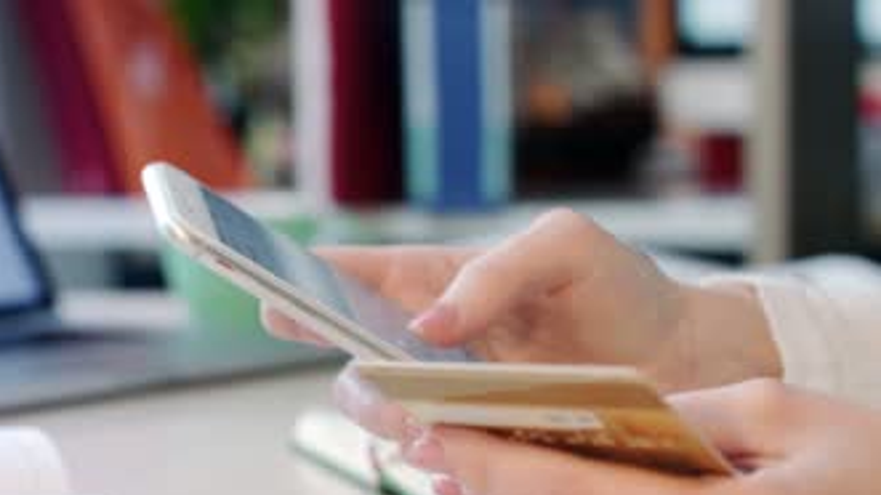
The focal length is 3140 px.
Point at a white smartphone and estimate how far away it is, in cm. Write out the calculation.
Position in the image: (283, 272)
Opposite edges: (142, 179), (469, 360)
Size in pixels = √((469 - 142)² + (360 - 179)²) = 374 px
Real size ≈ 9.5 cm
Distance = focal length × real size / size in pixels = 3140 × 9.5 / 374 = 79.8 cm
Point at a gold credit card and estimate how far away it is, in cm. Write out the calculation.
Position in the image: (552, 411)
Opposite edges: (357, 371), (733, 469)
Size in pixels = √((733 - 357)² + (469 - 371)²) = 389 px
Real size ≈ 8.9 cm
Distance = focal length × real size / size in pixels = 3140 × 8.9 / 389 = 71.8 cm
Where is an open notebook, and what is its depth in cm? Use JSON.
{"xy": [389, 477], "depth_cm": 95.9}
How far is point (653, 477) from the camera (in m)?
0.736
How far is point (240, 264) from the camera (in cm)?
77.6
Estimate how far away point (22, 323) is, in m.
1.341
